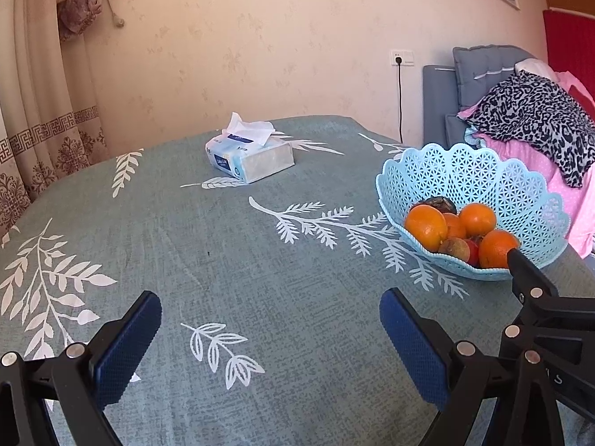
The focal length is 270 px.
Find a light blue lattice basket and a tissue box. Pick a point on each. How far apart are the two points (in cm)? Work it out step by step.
Light blue lattice basket: pixel (464, 174), depth ≈ 27.7 cm
Tissue box: pixel (249, 162), depth ≈ 37.7 cm
Difference across the image ≈ 27.3 cm
Depth difference = 37.7 - 27.7 = 10.0 cm
Total distance = √(difference across the image² + depth difference²) = √(27.3² + 10.0²) = 29.1 cm
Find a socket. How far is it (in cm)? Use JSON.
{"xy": [407, 55], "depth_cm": 119.3}
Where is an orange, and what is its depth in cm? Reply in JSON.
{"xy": [424, 222], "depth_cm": 19.4}
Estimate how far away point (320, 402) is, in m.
0.132
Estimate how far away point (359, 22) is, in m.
1.060
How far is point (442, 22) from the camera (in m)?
1.122
